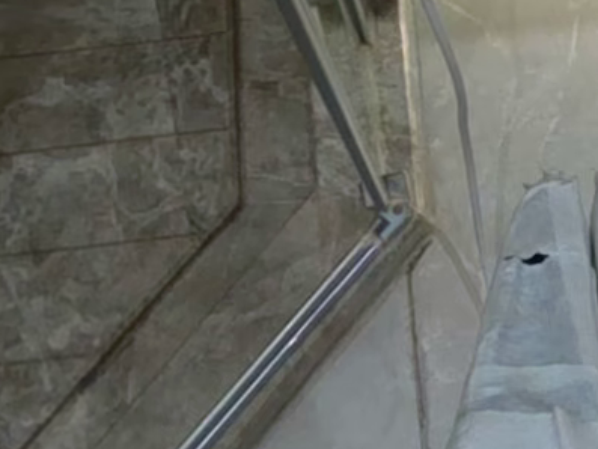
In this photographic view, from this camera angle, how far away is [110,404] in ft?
2.38

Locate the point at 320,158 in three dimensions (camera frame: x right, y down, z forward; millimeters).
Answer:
(17, -48, 753)

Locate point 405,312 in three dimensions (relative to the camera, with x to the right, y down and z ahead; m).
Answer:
(0.078, 0.066, 0.717)

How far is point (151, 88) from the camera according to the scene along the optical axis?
2.615ft

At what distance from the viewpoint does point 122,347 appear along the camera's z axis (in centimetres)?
73.5

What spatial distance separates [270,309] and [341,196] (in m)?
0.10

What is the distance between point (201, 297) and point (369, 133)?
17.4 cm

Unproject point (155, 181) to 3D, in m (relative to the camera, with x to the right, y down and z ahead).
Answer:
(-0.104, -0.031, 0.772)

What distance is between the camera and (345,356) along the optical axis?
71.7 centimetres

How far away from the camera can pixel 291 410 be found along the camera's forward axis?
0.71 m

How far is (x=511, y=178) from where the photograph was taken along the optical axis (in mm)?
729

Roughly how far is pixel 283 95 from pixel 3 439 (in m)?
0.32

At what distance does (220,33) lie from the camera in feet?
2.63

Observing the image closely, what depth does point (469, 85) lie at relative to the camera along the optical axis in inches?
29.81

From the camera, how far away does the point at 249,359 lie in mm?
694
